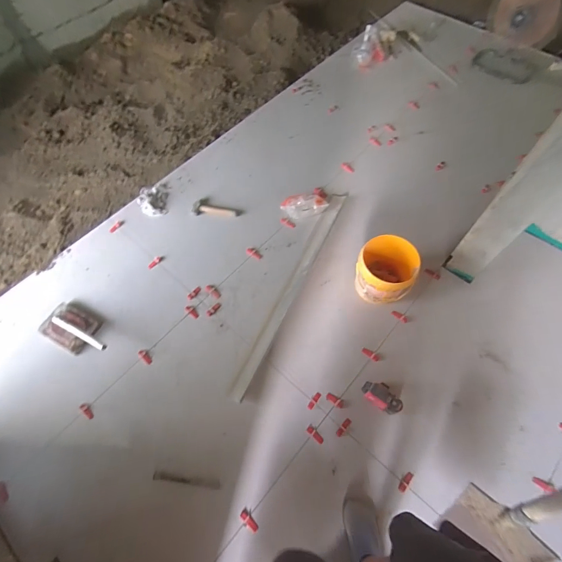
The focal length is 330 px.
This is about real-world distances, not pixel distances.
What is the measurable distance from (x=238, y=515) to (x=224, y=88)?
94.16 inches

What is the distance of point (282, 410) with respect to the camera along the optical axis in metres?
1.33

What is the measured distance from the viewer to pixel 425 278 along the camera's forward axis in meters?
1.50

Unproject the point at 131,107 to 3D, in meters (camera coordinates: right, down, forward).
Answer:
(-0.998, -1.154, 2.221)

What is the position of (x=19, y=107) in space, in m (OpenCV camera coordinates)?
(-1.696, -1.124, 2.164)

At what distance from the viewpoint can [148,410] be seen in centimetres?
135.2

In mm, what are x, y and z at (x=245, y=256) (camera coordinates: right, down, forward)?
(-177, -121, 1661)

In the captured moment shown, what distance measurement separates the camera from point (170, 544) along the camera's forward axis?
44.96 inches

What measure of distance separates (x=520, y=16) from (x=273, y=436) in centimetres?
248.1

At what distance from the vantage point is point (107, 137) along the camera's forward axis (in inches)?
80.90

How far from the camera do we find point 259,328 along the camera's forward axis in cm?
146.7

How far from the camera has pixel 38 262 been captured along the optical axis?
1675 mm

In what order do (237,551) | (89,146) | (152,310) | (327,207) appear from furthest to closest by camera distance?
1. (89,146)
2. (327,207)
3. (152,310)
4. (237,551)

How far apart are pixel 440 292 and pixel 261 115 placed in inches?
59.32

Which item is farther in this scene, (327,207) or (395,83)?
(395,83)

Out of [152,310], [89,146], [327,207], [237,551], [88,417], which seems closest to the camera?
[237,551]

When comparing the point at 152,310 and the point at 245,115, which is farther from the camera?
the point at 245,115

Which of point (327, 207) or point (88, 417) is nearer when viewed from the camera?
point (88, 417)

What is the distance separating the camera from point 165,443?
50.85 inches

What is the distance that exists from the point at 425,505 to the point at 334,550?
35.8 centimetres

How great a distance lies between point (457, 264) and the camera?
1.50 metres

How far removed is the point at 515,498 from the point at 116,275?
6.194ft

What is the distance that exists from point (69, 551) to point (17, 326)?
36.67 inches
